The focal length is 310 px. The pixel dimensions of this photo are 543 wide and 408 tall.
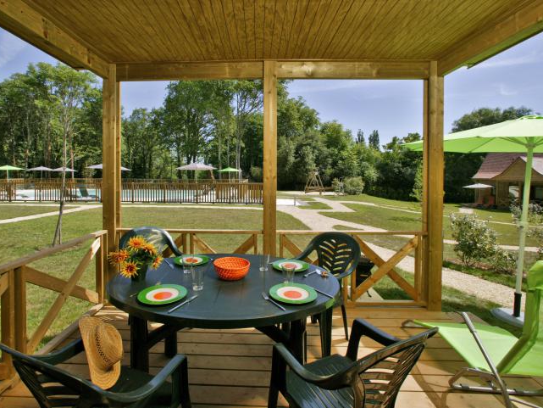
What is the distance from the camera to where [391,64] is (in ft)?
10.2

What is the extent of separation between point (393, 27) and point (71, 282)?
3.16m

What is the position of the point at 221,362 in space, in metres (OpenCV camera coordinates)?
(-0.34, 1.07, 2.10)

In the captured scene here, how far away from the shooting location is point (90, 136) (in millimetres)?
20094

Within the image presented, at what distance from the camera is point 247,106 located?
2337cm

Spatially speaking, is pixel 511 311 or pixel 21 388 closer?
pixel 21 388

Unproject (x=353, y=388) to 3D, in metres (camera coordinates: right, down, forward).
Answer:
(0.27, 0.60, 1.04)

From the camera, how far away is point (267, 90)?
3000mm

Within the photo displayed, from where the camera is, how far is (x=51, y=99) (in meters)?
10.1

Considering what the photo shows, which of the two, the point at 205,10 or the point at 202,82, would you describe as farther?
the point at 202,82

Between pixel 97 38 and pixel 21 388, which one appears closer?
pixel 21 388

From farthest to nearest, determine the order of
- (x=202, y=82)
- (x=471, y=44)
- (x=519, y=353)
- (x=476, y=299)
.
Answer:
(x=202, y=82)
(x=476, y=299)
(x=471, y=44)
(x=519, y=353)

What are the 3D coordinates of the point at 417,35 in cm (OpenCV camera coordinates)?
(116, -135, 259)

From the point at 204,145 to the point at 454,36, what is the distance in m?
26.5

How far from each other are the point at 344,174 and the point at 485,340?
2378 cm

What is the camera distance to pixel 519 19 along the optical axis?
2.22m

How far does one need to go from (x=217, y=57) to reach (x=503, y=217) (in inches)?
610

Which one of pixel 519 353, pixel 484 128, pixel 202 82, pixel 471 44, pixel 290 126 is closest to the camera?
pixel 519 353

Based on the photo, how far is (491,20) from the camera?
2373 mm

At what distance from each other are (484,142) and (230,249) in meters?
4.47

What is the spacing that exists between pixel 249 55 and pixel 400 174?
1865 centimetres

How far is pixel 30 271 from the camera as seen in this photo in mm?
1934

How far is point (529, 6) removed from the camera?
214cm
